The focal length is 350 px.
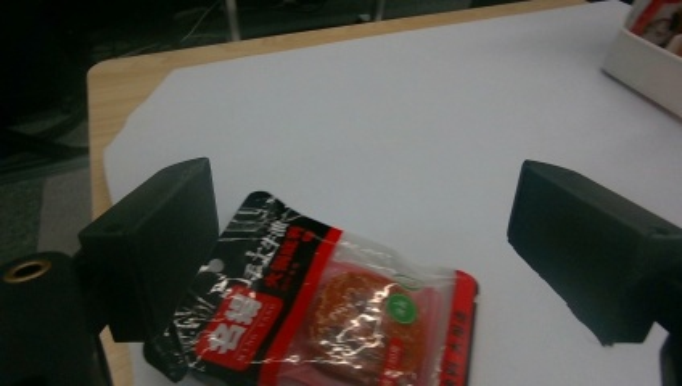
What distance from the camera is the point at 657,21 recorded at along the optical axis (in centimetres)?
36.2

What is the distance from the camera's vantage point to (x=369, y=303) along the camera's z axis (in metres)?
0.188

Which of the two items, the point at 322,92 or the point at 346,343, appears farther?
the point at 322,92

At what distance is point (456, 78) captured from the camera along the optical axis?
15.11 inches

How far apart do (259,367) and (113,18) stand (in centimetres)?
192.9

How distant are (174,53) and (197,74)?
0.070 meters

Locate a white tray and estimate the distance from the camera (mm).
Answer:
(644,66), 366 mm

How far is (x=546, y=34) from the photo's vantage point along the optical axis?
479mm

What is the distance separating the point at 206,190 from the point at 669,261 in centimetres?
9.7

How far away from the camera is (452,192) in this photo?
270 mm

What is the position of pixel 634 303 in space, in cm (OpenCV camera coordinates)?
(5.3, 2.0, 6.2)

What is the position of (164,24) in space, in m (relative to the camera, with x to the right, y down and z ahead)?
(-0.870, -0.832, 1.712)

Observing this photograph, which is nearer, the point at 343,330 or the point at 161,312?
the point at 161,312

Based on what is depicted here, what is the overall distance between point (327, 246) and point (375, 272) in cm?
3.4

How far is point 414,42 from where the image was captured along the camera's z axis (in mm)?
433

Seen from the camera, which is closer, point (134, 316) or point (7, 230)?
point (134, 316)

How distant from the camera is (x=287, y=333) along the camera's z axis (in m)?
0.173

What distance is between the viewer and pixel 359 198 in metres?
0.258
